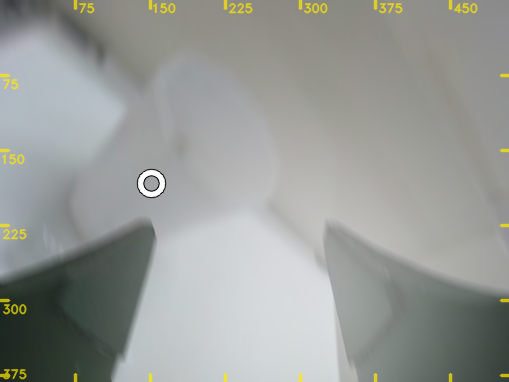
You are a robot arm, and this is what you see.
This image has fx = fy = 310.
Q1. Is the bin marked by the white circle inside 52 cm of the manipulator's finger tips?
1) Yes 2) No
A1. 1

